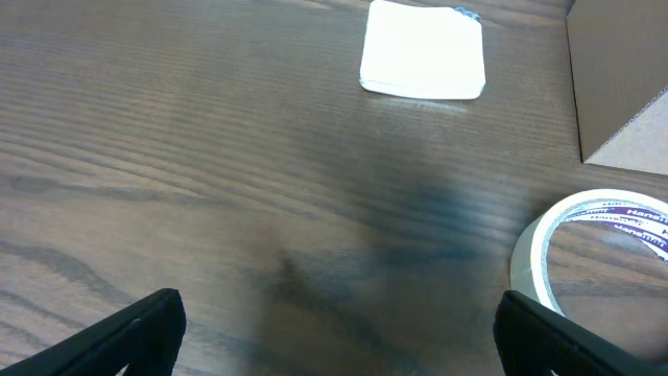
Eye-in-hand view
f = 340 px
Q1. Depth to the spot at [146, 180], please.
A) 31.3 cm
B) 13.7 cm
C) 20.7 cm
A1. C

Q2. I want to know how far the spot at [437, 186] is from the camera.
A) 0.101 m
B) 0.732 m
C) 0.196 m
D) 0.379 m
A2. C

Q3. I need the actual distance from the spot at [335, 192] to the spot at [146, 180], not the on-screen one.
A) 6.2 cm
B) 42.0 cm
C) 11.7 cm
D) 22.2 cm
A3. C

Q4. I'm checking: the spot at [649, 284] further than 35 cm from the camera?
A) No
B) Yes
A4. A

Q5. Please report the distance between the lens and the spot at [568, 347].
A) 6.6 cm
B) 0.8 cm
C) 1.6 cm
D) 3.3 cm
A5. A

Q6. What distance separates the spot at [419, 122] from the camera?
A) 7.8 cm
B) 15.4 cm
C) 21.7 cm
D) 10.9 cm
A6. C

